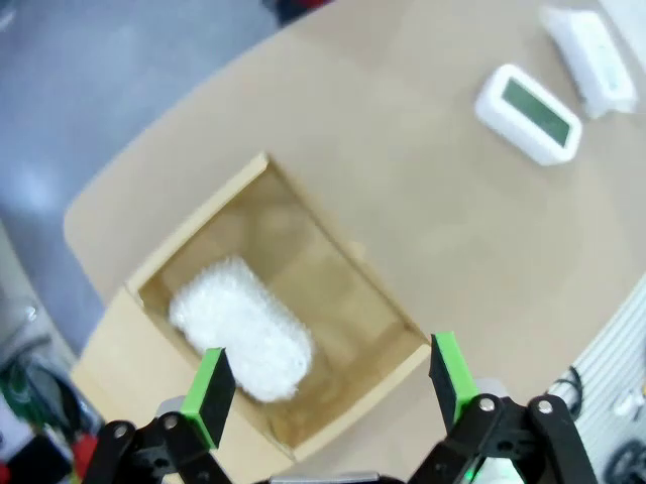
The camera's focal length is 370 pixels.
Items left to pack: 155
Input: What's the range from the camera to the cardboard box at (343, 292)?
Output: About 41.2 cm
Input: need distance the cardboard box at (343, 292) to the surface at (120, 237)
Output: About 27.6 cm
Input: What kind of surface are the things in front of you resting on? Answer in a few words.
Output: A beige tabletop
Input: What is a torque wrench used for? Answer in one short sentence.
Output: It tightens a bolt or nut to a specific torque.
Input: What's the 3D distance the bare white clock at (529, 113) to the surface at (626, 321)?
Output: About 54.7 cm
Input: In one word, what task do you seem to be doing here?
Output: Packing
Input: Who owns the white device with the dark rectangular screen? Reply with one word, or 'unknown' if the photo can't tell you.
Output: Unknown
Input: how far between the surface at (619, 186) and the surface at (127, 266)
Output: About 69.7 cm
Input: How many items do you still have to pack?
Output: 155 items
